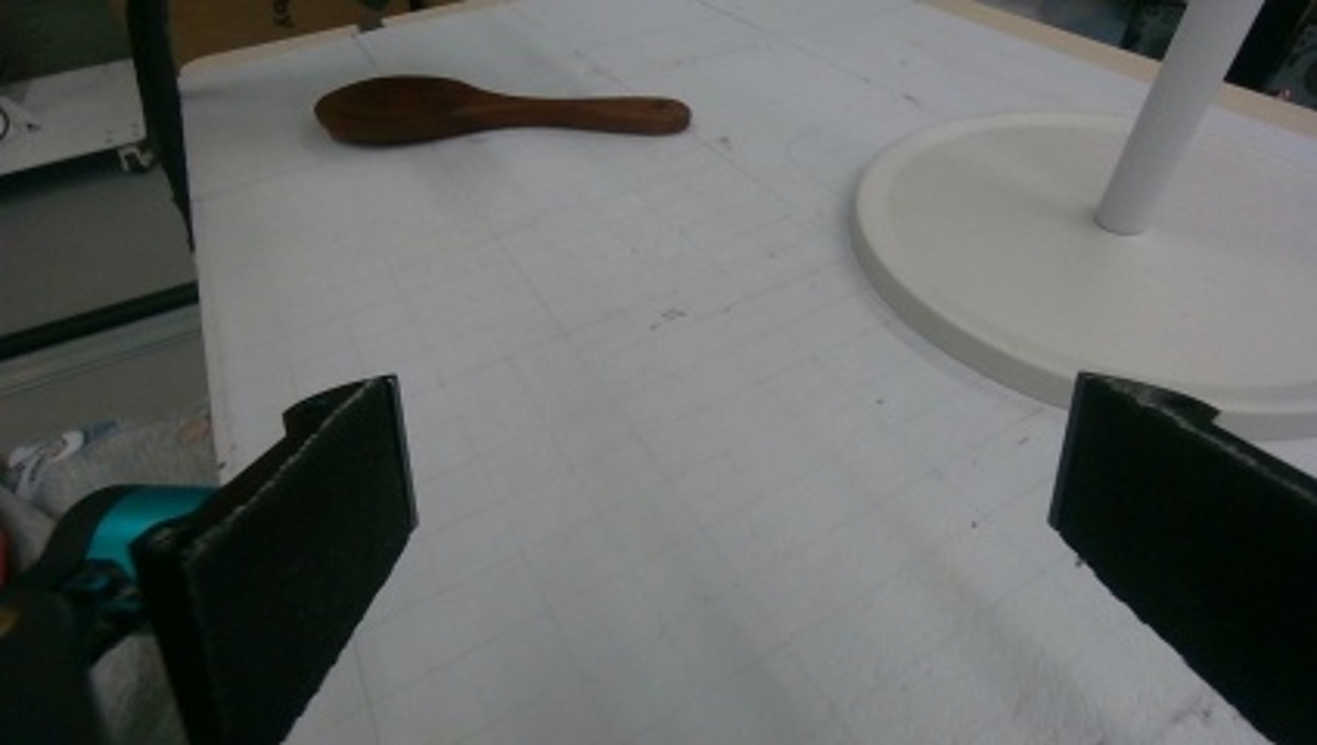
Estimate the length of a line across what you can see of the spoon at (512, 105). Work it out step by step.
Real size ≈ 20.2 cm
Edges: (315, 113), (675, 100)
Size in the image = sqrt((675 - 315)^2 + (113 - 100)^2) = 360 px
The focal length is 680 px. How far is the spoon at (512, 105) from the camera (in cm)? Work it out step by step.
Distance = focal length * real size / size in the image = 680 * 20.2 / 360 = 38.2 cm
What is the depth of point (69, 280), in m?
1.43
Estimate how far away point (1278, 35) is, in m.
1.45
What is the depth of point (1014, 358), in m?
0.22
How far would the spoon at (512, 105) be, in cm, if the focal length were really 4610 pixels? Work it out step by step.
Distance = focal length * real size / size in the image = 4610 * 20.2 / 360 = 258.7 cm
